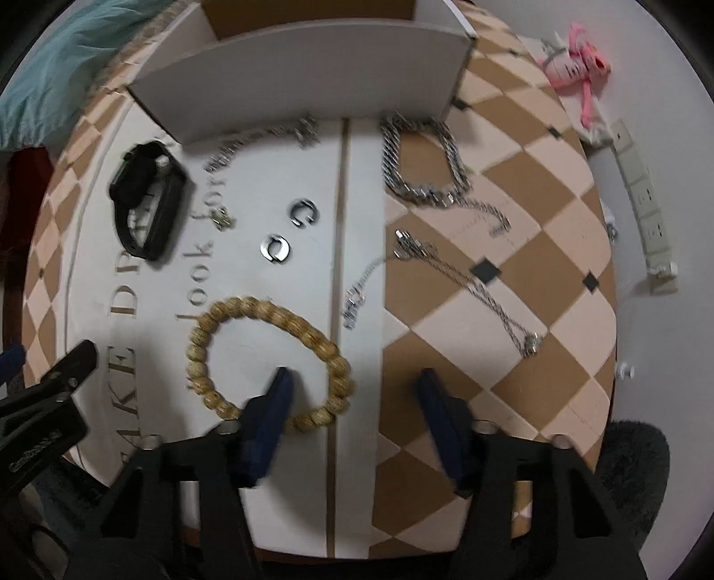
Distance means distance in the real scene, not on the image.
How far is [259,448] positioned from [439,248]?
0.368 feet

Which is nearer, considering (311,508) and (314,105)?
(311,508)

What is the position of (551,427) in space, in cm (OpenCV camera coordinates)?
(11.0, 6.9, 11.3)

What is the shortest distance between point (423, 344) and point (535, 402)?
0.238ft

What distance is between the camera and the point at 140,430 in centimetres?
11.4

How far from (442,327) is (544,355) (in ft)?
0.202

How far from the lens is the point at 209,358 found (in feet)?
0.392

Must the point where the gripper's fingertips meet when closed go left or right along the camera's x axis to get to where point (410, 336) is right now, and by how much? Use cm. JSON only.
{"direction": "right", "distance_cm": 2.4}

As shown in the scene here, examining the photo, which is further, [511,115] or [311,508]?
[511,115]

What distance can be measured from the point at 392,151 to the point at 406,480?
169mm

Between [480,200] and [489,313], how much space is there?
59 mm

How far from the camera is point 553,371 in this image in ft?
0.382

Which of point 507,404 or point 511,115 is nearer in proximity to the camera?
point 507,404

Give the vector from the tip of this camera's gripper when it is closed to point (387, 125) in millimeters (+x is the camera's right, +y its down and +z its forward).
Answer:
(17, -139, 4)

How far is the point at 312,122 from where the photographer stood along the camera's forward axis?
0.441ft

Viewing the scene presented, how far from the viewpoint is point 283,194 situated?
0.129 m

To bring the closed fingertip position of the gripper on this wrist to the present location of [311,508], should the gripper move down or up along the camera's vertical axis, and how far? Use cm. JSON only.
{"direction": "down", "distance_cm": 6.8}

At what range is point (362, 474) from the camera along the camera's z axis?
4.44 inches

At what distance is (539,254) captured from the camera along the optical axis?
124 millimetres

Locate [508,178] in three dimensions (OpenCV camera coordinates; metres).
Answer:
(0.089, -0.073, 0.129)

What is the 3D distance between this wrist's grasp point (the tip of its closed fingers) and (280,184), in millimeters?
106

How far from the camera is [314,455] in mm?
114

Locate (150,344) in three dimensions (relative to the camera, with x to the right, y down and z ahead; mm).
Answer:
(-113, 23, 120)

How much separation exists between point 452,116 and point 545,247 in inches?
3.85

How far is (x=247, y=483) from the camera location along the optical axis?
6.5 centimetres
